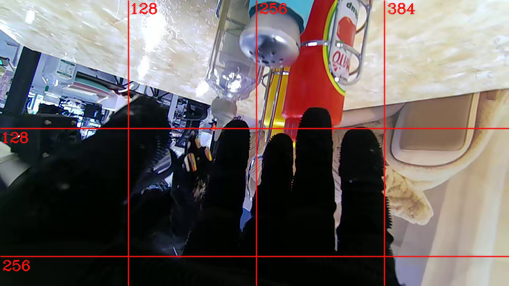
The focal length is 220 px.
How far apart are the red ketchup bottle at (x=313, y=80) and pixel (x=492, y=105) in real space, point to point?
11.7in
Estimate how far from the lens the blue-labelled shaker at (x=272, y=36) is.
4.5in
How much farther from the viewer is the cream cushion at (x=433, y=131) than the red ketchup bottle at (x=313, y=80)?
6.9in
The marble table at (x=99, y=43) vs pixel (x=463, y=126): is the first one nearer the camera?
no
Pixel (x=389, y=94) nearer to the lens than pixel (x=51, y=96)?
yes
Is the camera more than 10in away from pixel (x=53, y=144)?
no
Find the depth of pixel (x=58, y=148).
7.3in
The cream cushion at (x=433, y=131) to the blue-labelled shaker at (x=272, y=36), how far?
13.4in
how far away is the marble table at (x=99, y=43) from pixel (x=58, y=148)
12.4in
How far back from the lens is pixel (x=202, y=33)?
11.7in
